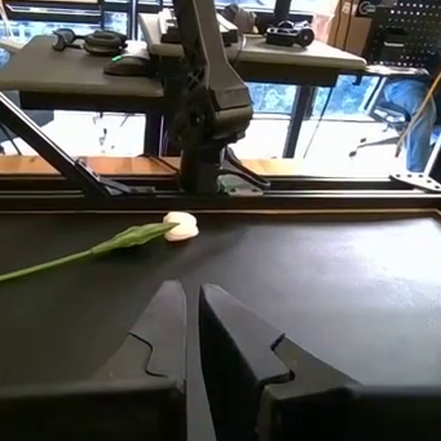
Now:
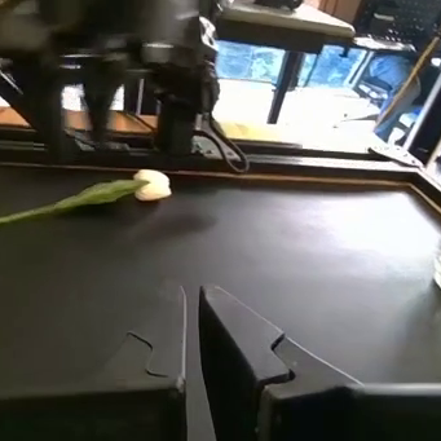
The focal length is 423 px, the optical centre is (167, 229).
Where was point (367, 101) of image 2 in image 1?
[385, 125]
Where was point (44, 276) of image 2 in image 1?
[83, 320]
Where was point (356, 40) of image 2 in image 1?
[368, 69]
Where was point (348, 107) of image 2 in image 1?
[365, 132]
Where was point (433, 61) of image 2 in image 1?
out of view
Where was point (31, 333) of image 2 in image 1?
[75, 377]
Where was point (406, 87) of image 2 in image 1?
[422, 109]
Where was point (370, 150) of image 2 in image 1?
[392, 178]
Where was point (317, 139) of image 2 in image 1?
[338, 171]
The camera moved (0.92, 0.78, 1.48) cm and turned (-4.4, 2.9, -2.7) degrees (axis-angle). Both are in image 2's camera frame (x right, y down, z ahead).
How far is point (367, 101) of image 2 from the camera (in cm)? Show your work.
Match in image 1: (385, 125)
Lens distortion: small
Corrected for the turn = (385, 125) rotated by (4.4, -2.9, 2.7) degrees = (368, 103)
Parallax in y = 103 − 101 = 2 px, too small to triangulate
Estimated depth ≈ 288.2 cm
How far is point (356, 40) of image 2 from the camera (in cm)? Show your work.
Match in image 1: (368, 69)
Lens distortion: small
Corrected for the turn = (368, 69) rotated by (4.4, -2.9, 2.7) degrees = (356, 44)
Parallax in y = 44 − 40 = 4 px, too small to triangulate
Estimated depth ≈ 208.3 cm
